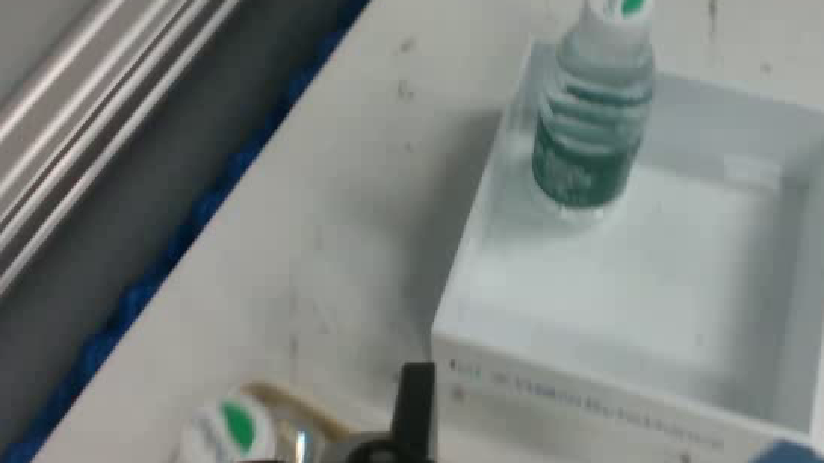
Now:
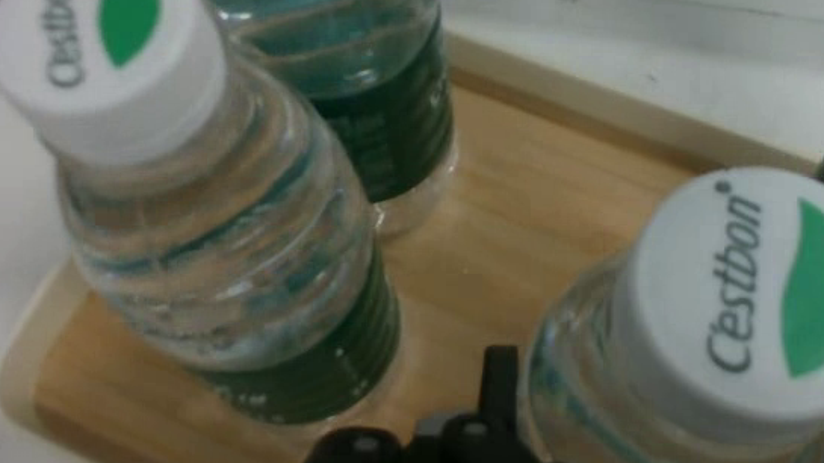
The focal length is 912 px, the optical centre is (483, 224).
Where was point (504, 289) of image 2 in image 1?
out of view
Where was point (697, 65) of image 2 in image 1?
[537, 462]
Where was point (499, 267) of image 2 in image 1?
out of view
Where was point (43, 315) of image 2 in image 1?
out of view
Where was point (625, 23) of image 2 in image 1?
[493, 422]
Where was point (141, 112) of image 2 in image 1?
out of view
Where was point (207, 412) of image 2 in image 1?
out of view
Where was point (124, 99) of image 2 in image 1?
out of view
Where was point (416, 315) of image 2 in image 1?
out of view
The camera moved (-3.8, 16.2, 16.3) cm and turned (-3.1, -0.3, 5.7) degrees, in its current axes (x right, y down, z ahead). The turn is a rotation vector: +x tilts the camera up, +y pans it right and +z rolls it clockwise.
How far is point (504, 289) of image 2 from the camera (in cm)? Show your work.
Same point in image 1: out of view, so can't triangulate
Depth by eye ≈ 31.7 cm
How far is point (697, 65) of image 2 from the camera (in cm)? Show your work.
Same point in image 1: (537, 462)
Lens distortion: small
With the camera's turn undone = (537, 462) rotated by (3.1, 0.3, -5.7) degrees = (562, 403)
Disparity in y = 403 - 65 = 338 px
Pixels from centre = 403 - 224 = 179 px
Depth = (focal length × move down - pixels from centre × move ahead) / disparity = (912 × 16.2 - 179 × 16.3) / 338 = (14774.4 - 2917.7) / 338 = 11856.7 / 338 = 35.1 cm
